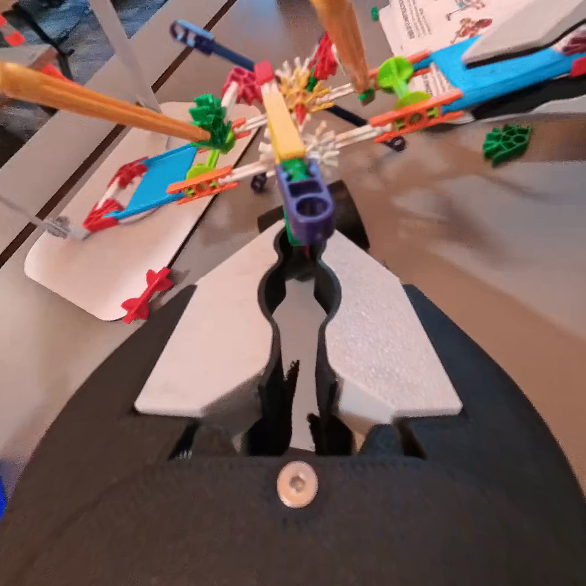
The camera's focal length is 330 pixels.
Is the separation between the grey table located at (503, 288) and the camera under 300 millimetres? Yep.
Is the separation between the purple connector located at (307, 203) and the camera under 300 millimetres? Yep.
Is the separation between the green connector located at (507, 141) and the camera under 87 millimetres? Nope.
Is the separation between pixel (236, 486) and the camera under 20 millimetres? Nope.
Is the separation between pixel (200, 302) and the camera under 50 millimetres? Nope.
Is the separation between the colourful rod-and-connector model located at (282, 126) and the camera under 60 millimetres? Nope.
